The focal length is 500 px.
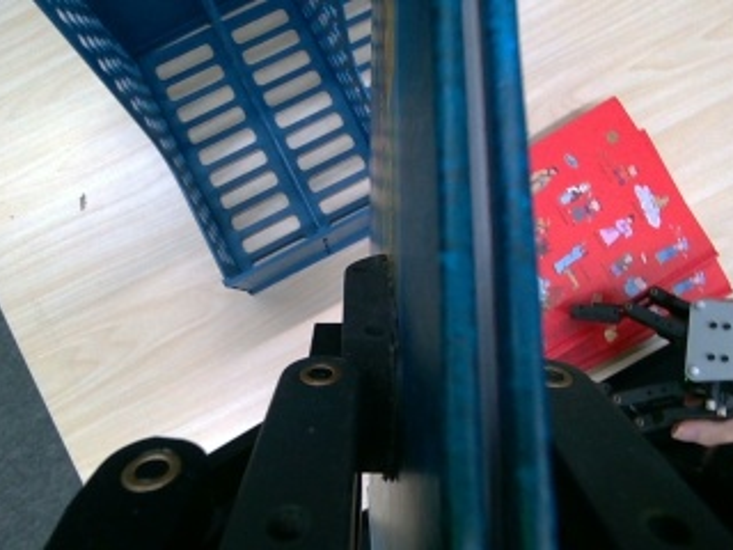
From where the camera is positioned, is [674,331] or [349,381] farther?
[674,331]

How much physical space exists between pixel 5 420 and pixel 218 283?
88.0 centimetres

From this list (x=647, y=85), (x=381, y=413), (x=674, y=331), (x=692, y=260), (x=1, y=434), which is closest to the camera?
(x=381, y=413)

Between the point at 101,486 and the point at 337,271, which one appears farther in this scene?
the point at 337,271

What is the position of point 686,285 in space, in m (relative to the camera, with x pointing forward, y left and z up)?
(0.453, -0.292, -0.009)

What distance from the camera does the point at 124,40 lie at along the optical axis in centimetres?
44.7

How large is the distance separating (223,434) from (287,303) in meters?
0.135

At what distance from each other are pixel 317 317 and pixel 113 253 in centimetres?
20.3

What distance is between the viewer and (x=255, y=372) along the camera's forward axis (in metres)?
0.465

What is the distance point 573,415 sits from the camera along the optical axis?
0.225 feet

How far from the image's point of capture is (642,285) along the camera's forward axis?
0.445 metres

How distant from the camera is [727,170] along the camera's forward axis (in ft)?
1.611

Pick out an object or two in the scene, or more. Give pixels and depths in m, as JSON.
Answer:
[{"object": "book", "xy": [452, 230], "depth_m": 0.052}]

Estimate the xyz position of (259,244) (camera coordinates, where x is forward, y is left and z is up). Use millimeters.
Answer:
(473, 102, 29)

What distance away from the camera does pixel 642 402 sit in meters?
0.377

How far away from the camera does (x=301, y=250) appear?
40.0 cm

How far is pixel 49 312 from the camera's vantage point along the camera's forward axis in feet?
1.512

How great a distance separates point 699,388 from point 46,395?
545mm
